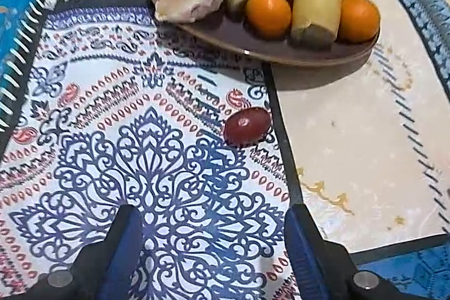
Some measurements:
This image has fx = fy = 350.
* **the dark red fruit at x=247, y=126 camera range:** 191 mm.
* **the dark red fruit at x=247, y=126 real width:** 28 mm.
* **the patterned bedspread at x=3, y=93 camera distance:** 195 mm.
